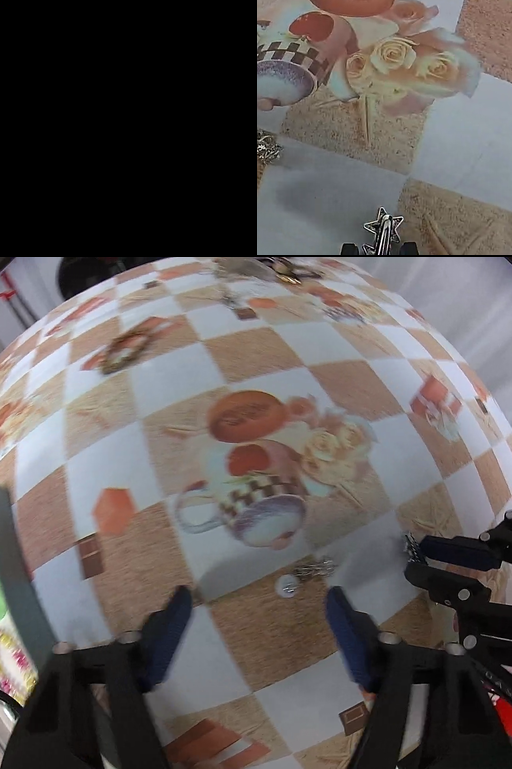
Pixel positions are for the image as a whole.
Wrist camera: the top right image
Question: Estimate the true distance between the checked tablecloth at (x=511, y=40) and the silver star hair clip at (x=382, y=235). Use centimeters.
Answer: approximately 12.6 cm

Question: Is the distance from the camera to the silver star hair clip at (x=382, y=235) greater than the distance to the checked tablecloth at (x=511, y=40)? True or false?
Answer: false

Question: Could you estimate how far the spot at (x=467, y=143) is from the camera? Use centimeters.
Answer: approximately 13.7 cm

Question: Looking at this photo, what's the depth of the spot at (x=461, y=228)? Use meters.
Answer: approximately 0.124 m

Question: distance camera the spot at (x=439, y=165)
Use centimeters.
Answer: approximately 13.4 cm

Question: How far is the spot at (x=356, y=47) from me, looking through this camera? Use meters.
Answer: approximately 0.157 m

